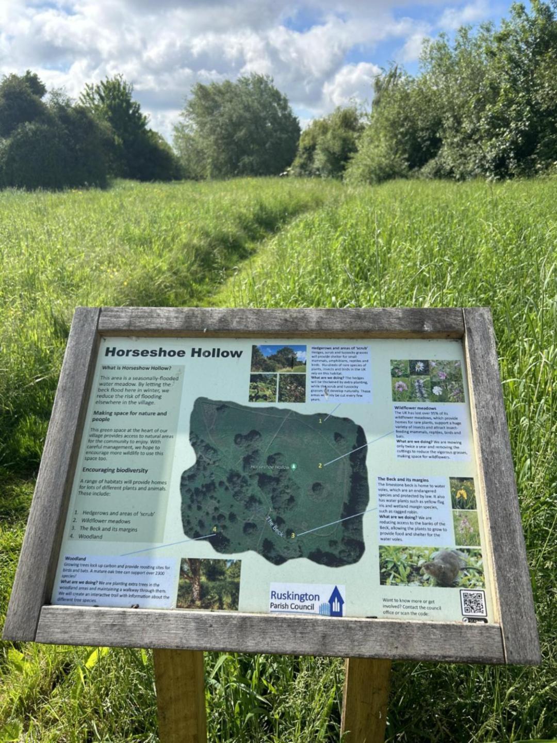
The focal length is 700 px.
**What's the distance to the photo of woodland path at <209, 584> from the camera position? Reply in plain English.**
From the viewpoint of this photo, the photo of woodland path at <209, 584> is 1009 millimetres away.

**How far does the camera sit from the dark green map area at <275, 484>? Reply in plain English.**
The dark green map area at <275, 484> lies at roughly 1070 millimetres from the camera.

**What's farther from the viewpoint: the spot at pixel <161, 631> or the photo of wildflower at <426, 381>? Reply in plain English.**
Ranking the spot at pixel <161, 631> and the photo of wildflower at <426, 381> by depth, the farther comes out as the photo of wildflower at <426, 381>.

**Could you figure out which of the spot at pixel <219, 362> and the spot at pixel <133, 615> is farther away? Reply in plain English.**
Of the spot at pixel <219, 362> and the spot at pixel <133, 615>, the camera is farther from the spot at pixel <219, 362>.

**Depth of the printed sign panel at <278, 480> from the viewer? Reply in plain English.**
The depth at the printed sign panel at <278, 480> is 1072 millimetres.

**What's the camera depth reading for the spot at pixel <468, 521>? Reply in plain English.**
The range from the camera to the spot at pixel <468, 521> is 1027 millimetres.

